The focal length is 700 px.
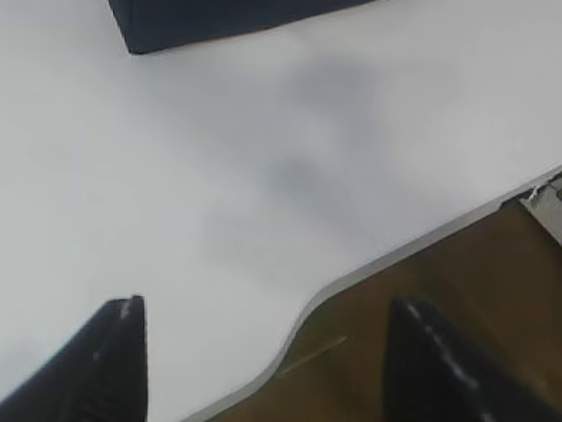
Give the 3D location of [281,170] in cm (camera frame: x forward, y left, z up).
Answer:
(39.7, 0.0, 2.3)

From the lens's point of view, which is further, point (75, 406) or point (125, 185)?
point (125, 185)

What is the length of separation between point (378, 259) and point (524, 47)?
0.201 meters

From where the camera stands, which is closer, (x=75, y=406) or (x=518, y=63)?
(x=75, y=406)

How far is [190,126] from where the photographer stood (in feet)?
1.354

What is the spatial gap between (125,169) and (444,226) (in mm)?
179

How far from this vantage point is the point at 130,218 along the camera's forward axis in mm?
373

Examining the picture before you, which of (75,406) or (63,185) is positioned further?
(63,185)

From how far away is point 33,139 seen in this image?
1.312 ft

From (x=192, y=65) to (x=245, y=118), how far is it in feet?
0.188

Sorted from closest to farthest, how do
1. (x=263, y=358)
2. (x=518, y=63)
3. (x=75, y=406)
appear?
1. (x=75, y=406)
2. (x=263, y=358)
3. (x=518, y=63)

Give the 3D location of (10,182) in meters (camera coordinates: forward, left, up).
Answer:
(0.381, 0.148, 0.016)

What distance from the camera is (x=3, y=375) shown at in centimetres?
32.0

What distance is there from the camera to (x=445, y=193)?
39.5 centimetres

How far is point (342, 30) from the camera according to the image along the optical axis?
0.470m

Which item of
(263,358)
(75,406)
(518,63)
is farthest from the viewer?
(518,63)

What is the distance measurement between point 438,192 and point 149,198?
16.0 centimetres

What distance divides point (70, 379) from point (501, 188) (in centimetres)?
34.8

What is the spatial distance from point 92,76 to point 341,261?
19.7 centimetres

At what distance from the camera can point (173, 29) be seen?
436 millimetres

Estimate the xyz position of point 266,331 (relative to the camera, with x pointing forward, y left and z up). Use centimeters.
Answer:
(34.1, 0.7, -5.8)

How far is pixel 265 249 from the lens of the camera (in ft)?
1.202

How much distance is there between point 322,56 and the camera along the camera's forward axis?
1.490 feet
